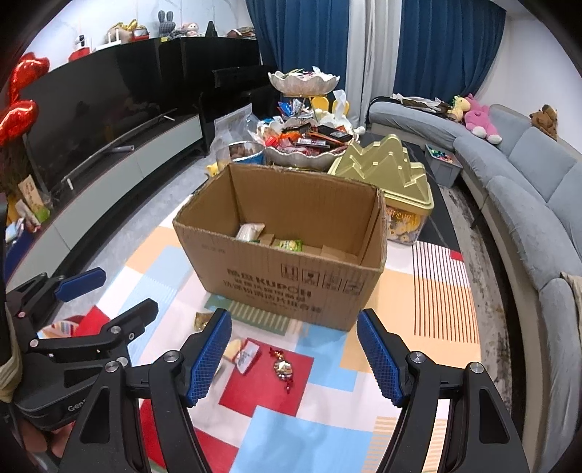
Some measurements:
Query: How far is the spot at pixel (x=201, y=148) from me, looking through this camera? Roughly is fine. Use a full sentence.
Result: The picture puts the spot at pixel (x=201, y=148) at a depth of 1.6 m.
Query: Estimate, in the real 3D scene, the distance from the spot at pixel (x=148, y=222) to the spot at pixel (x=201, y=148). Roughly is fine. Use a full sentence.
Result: Measured point to point, the spot at pixel (x=148, y=222) and the spot at pixel (x=201, y=148) are 0.8 m apart.
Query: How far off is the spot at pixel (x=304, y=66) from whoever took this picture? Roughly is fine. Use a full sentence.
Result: The spot at pixel (x=304, y=66) has a depth from the camera of 1.9 m.
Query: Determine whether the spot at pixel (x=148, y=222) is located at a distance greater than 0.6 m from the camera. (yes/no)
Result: Yes
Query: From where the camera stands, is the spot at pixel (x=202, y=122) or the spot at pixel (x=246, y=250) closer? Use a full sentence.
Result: Out of the spot at pixel (x=202, y=122) and the spot at pixel (x=246, y=250), closest to the camera is the spot at pixel (x=246, y=250).
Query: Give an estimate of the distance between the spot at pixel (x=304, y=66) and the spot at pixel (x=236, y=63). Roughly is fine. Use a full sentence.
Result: distance from the spot at pixel (x=304, y=66) to the spot at pixel (x=236, y=63) is roughly 0.7 m
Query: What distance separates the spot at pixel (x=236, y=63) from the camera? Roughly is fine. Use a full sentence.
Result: The picture puts the spot at pixel (x=236, y=63) at a depth of 1.7 m.
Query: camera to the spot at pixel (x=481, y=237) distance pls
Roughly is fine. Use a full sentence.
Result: The distance from the camera to the spot at pixel (x=481, y=237) is 1.0 m.
